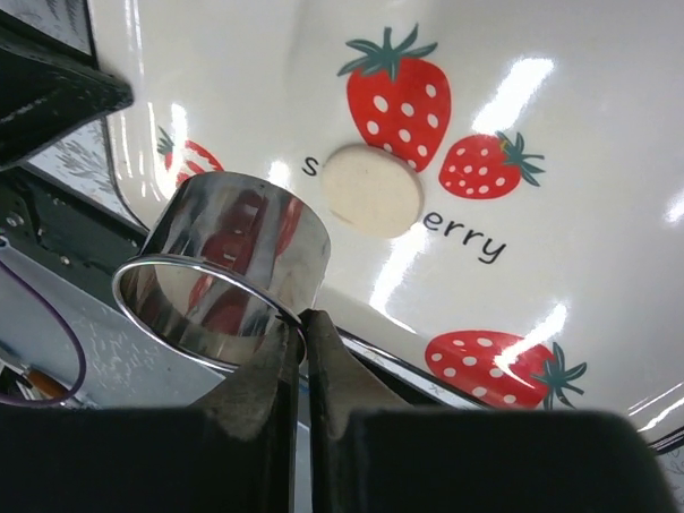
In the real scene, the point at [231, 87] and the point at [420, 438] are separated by 24 cm, point to point.
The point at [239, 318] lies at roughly 17 cm from the camera.
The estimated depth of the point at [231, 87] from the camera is 24 cm.
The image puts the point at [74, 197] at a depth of 38 cm.
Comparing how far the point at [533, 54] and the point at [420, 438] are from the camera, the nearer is the point at [420, 438].
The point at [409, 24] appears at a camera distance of 19 cm.
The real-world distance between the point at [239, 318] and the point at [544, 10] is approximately 15 cm.
